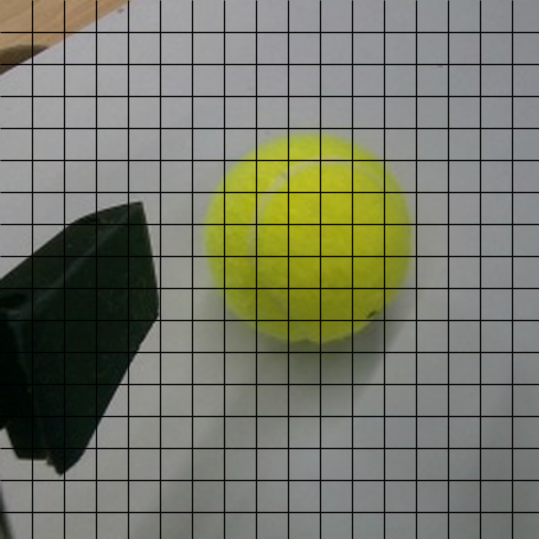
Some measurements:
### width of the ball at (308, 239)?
0.061 m

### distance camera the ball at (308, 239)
0.128 m

